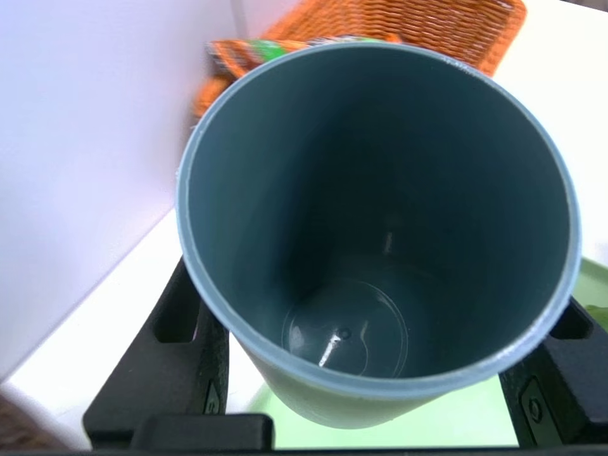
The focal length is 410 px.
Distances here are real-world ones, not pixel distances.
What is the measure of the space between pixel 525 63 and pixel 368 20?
191 mm

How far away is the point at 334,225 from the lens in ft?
0.468

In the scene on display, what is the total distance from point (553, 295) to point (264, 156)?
7.0 centimetres

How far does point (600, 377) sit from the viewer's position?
0.073m

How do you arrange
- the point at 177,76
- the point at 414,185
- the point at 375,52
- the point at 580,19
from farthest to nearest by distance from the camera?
the point at 580,19, the point at 177,76, the point at 414,185, the point at 375,52

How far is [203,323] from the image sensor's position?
0.087 meters

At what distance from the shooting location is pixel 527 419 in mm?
87

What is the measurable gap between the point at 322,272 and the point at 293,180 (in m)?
0.054

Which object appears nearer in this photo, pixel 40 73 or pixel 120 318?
pixel 40 73

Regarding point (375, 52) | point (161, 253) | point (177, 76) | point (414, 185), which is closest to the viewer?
point (375, 52)

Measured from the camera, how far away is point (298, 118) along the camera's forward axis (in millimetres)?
102

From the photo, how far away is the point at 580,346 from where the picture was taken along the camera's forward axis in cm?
8.0

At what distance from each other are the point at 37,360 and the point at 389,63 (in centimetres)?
34.6

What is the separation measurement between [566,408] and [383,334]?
82 millimetres

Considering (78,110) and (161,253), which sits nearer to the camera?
(78,110)

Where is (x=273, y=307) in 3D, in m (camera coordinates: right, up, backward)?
(-0.011, -0.028, -0.147)

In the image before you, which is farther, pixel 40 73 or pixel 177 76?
pixel 177 76

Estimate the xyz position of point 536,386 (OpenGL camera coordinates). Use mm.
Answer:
(49, -33, -83)

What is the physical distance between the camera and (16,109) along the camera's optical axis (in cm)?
23.7

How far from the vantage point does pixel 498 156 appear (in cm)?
9.1

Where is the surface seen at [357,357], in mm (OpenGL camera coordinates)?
(20, -48, -149)

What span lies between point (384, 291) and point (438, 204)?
0.053m

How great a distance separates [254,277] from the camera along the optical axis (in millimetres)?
123
